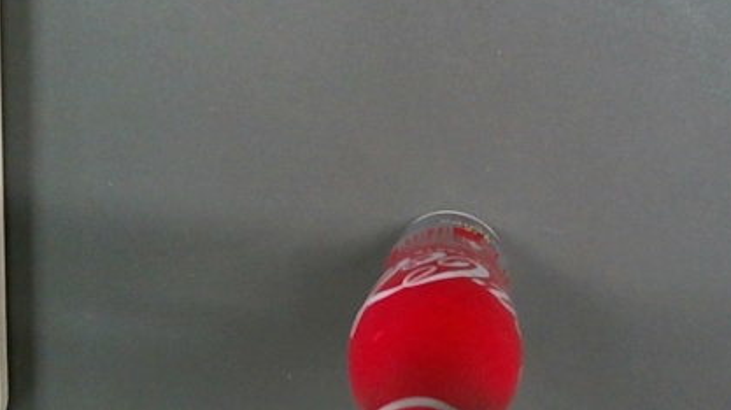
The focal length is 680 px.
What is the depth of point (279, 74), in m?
0.292
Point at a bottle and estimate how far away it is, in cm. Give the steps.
Position in the image: (437, 337)
Opposite edges: (353, 388), (512, 394)
Span in pixels = √((512 − 353)² + (394 − 388)²) = 159 px
Physical span ≈ 4.2 cm
Distance from the camera = focal length × physical span ÷ span in pixels = 680 × 4.2 ÷ 159 = 18.0 cm
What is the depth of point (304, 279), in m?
0.309
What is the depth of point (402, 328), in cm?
17.7
